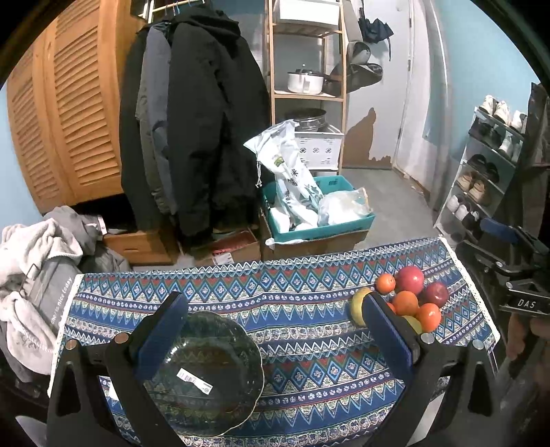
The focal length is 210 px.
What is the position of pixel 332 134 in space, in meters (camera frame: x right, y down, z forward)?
(0.224, -0.375, 0.726)

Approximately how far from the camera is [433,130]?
47.63 inches

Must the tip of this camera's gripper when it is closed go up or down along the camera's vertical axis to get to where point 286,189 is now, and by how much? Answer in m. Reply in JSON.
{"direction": "up", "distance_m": 0.165}

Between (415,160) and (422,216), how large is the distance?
0.62 metres

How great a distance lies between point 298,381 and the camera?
288mm

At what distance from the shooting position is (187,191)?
0.55 meters

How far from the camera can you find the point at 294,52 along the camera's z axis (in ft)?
2.40

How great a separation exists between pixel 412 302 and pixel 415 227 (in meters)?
1.03

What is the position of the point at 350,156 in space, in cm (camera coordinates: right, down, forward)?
(67.1, -66.0, 168.8)

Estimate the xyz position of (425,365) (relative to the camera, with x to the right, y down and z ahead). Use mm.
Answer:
(55, 49, 50)

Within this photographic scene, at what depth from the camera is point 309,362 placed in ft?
1.05

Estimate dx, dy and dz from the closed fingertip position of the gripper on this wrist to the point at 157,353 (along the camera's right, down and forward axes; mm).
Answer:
(-51, 19, -59)

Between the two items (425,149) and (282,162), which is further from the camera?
(425,149)

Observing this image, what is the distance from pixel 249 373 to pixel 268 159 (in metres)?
0.51

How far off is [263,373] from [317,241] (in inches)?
17.80

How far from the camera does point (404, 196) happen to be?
1.43 m

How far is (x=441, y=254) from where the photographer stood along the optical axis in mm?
488

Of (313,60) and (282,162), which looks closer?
(282,162)

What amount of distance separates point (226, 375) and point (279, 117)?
99.6 centimetres

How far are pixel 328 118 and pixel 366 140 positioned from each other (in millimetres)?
799

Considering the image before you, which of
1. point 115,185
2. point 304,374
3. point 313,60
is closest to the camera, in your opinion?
point 304,374

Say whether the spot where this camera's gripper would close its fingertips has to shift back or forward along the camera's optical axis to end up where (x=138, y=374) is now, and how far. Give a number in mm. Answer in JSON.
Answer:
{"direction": "back", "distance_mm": 77}

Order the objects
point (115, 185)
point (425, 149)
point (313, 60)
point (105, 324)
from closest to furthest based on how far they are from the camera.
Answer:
point (105, 324) → point (115, 185) → point (313, 60) → point (425, 149)

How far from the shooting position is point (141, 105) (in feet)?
1.39

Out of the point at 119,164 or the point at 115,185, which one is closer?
the point at 119,164

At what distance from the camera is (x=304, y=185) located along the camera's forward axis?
71.3 cm

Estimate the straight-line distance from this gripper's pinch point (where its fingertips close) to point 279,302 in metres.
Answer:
0.29
